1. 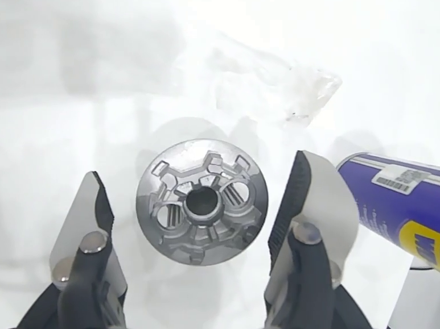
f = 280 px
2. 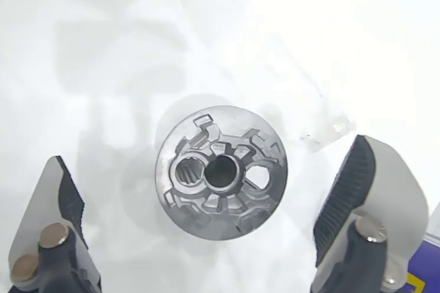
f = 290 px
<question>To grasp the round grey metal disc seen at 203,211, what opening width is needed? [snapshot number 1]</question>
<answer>It measures about 5.4 cm.</answer>
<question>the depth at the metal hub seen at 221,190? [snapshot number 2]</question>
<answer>The metal hub seen at 221,190 sits about 12.4 cm away.</answer>
